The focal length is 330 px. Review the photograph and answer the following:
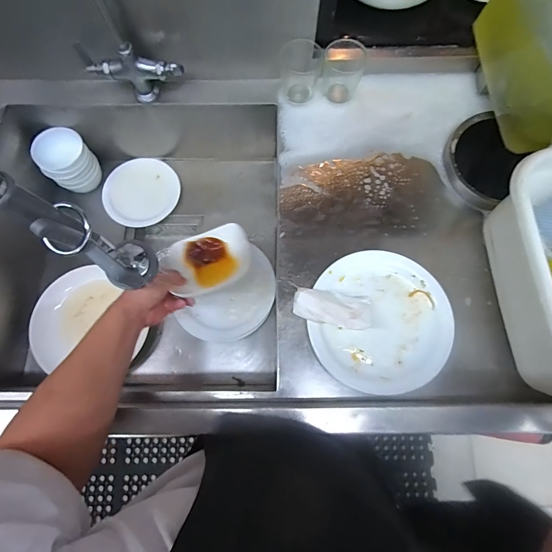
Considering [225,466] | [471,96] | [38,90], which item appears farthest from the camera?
[38,90]

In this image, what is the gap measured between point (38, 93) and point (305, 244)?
697mm

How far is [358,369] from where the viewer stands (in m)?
0.528

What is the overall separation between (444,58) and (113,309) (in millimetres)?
766

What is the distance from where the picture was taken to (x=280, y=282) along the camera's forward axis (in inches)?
22.88

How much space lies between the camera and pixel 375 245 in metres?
0.614

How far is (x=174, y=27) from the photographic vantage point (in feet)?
1.990

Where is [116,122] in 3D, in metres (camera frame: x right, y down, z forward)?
(-0.381, -0.365, 0.787)

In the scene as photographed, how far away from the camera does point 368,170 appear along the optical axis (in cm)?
64.8

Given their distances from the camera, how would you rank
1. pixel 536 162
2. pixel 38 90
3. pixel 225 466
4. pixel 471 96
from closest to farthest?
pixel 225 466
pixel 536 162
pixel 471 96
pixel 38 90

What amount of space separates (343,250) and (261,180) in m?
0.332

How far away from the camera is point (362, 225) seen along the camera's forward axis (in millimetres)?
622

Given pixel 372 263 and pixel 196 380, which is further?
pixel 196 380

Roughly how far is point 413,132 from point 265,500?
0.662 metres

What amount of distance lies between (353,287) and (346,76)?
1.342 ft

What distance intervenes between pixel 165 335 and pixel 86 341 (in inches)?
12.58

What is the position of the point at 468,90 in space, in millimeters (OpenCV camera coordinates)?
(383, -369, 659)

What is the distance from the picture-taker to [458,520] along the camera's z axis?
805 mm

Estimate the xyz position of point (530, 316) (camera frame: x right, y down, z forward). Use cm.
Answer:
(38.7, 6.1, 50.4)

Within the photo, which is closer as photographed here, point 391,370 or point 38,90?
point 391,370

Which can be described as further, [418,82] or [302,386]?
[418,82]

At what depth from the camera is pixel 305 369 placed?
54.9 centimetres

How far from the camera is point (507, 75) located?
0.589m
